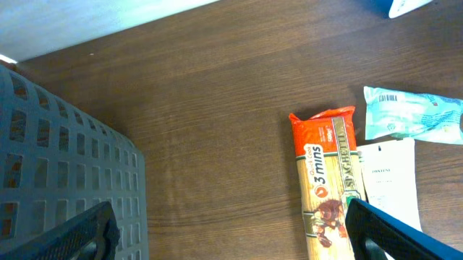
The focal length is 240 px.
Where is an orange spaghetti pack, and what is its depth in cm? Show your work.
Location: (327, 156)
Edge pixels: (301, 189), (361, 181)
Size in pixels = sqrt((361 - 301)^2 + (189 - 181)^2) = 61 px
Physical size ≈ 7.9 cm
Depth = focal length * physical size / size in pixels = 240 * 7.9 / 61 = 31.1 cm
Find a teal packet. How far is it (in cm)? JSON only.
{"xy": [420, 116], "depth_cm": 31.6}
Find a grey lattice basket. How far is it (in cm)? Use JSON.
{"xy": [73, 163], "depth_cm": 23.2}
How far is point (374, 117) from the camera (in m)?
0.334
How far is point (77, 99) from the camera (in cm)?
48.2
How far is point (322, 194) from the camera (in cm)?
31.3
